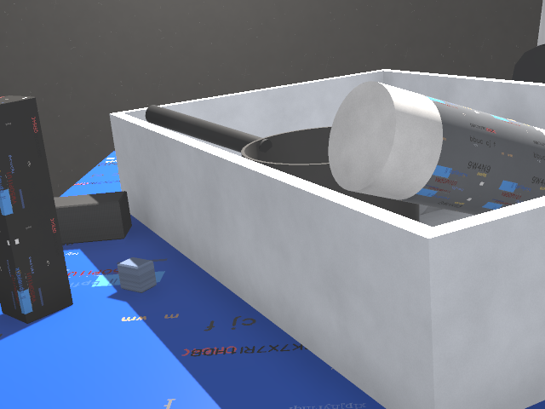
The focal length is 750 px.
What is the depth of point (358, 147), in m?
0.510
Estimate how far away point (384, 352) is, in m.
0.435
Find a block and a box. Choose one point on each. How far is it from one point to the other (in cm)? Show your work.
Block: pixel (136, 274), depth ≈ 65.2 cm
Box: pixel (28, 219), depth ≈ 60.5 cm
Offset in the image plane ≈ 9.3 cm
Depth offset = 65.2 − 60.5 = 4.7 cm
Distance = √(offset in the image plane² + depth offset²) = √(9.3² + 4.7²) = 10.4 cm
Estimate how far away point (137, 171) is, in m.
0.834
